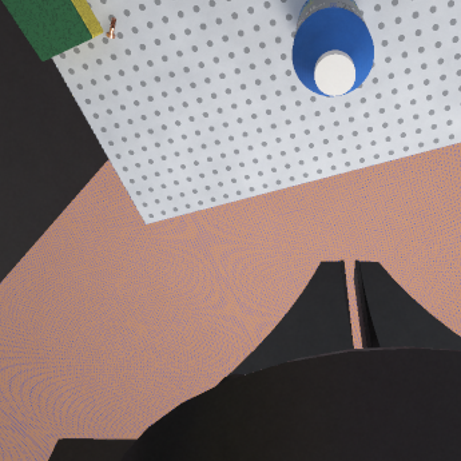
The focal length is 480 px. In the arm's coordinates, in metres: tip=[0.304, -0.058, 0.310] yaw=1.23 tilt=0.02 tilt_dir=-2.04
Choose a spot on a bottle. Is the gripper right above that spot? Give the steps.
Bottle: pixel (333, 39)
Where the gripper would land: (326, 19)
Gap right in the picture ~ 0.005 m
Gap up in the picture ~ -0.011 m
Picture right, in the arm's axes = (cos(yaw), sin(yaw)) = (cos(1.23), sin(1.23)) = (0.334, 0.942)
Picture up, in the arm's axes = (-sin(yaw), cos(yaw)) = (-0.942, 0.334)
Move = gap right * picture right + gap up * picture up = 0.005 * (0.334, 0.942) + (-0.011) * (-0.942, 0.334) = (0.012, 0.001) m
Goal = tip + move = (0.304, -0.058) + (0.012, 0.001) = (0.316, -0.057) m
Distance to move = sqrt(0.012**2 + 0.001**2) = 0.012 m
Lined up (within 0.02 m)? 0.012 < 0.02, so yes
